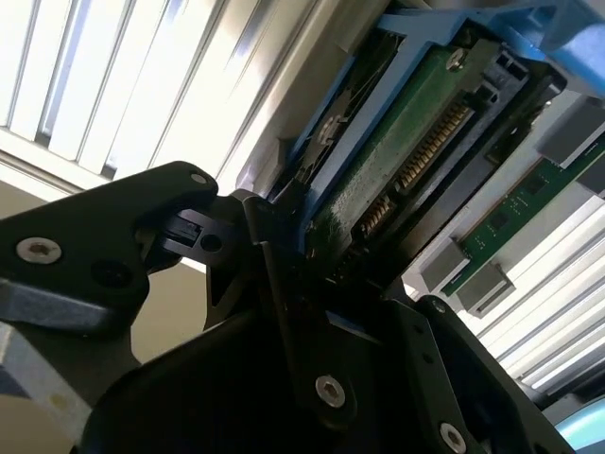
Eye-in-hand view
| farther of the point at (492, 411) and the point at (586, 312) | the point at (586, 312) |
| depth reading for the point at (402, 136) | 4.3 inches |
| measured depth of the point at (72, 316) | 2.5 inches |
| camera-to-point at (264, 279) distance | 3.5 inches |
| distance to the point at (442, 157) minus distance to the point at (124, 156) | -5.4 inches |
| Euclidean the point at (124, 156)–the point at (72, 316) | 7.7 inches |
